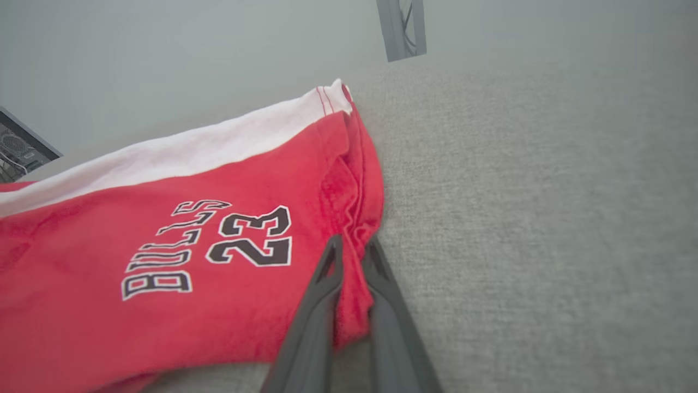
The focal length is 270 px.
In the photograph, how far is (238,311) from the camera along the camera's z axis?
0.290ft

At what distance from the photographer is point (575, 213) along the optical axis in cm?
8.7

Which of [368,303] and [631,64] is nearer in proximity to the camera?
[368,303]

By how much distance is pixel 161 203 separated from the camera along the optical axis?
141 millimetres

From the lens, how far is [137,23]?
0.503 m

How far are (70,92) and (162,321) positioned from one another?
90.5 centimetres

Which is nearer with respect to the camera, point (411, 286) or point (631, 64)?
point (411, 286)

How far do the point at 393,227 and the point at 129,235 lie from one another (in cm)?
12.7

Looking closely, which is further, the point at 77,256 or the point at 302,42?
the point at 302,42

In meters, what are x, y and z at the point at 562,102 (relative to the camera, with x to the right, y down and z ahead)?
(0.101, -0.054, 0.123)

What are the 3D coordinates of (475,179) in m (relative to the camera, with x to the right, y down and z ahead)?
(0.052, -0.015, 0.110)

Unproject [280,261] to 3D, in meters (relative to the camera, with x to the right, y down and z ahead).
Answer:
(-0.025, 0.016, 0.099)

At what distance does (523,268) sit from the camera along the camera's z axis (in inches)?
3.20

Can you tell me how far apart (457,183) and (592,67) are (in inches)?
4.19

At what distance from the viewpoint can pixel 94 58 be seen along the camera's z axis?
56.6 centimetres

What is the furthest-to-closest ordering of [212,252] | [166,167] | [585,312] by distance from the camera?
[166,167]
[212,252]
[585,312]

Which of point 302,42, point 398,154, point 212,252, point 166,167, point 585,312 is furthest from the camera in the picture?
point 302,42

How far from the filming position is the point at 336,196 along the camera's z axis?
0.113m

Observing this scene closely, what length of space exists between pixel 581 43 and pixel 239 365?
24.3 cm

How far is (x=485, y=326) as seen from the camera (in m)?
0.075

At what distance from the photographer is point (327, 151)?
0.131 meters

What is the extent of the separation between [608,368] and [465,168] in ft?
0.262
